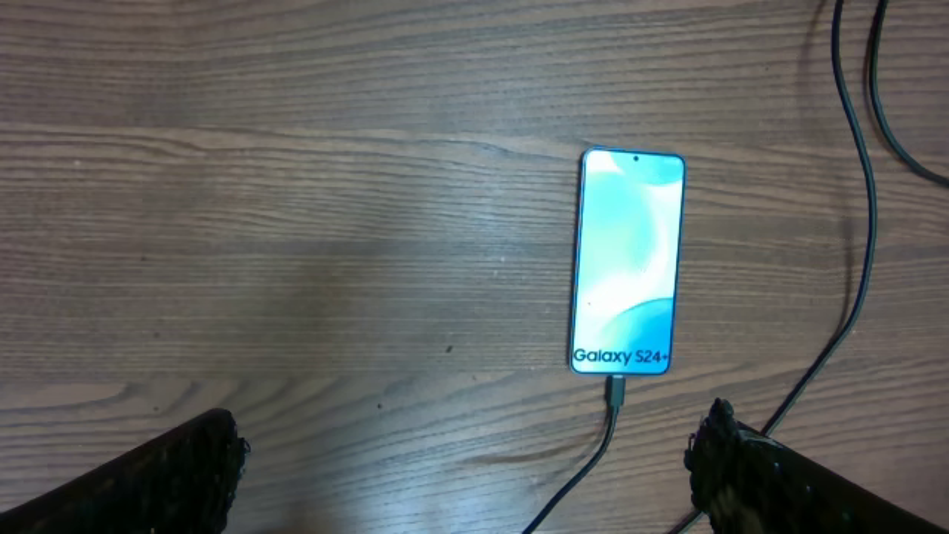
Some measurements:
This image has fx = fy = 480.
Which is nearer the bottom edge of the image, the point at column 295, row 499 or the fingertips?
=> the point at column 295, row 499
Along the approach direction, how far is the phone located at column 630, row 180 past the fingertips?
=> approximately 25.6 centimeters
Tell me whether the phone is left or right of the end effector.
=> right
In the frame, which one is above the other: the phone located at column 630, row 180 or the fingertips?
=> the phone located at column 630, row 180
